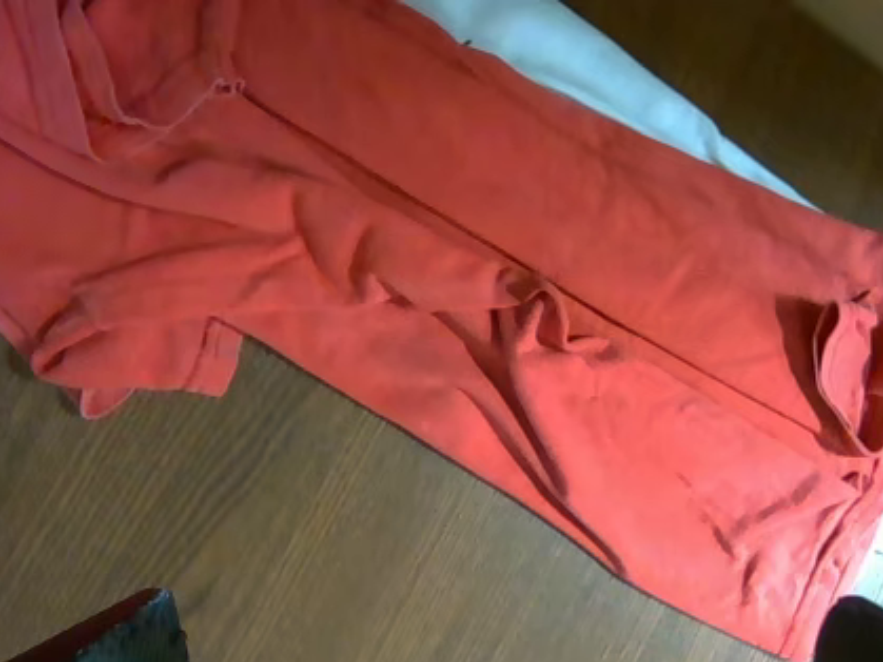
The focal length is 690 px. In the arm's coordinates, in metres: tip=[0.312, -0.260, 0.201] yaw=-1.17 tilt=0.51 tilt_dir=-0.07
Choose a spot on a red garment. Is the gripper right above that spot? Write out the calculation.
Red garment: at (527, 317)
Going straight down, the gripper lands at: (383, 463)
Offset right in the image ~ 0.063 m
Offset up in the image ~ 0.066 m
Image right, in the arm's axes = (cos(yaw), sin(yaw)) = (cos(-1.17), sin(-1.17)) = (0.390, -0.921)
Image up, in the arm's axes = (-sin(yaw), cos(yaw)) = (0.921, 0.390)
Move = offset right * image right + offset up * image up = 0.063 * (0.390, -0.921) + 0.066 * (0.921, 0.390) = (0.085, -0.032) m
Goal = tip + move = (0.312, -0.260) + (0.085, -0.032) = (0.397, -0.292) m
Distance to move = sqrt(0.085**2 + (-0.032)**2) = 0.091 m
Lined up (within 0.02 m)? 0.091 >= 0.02, so no
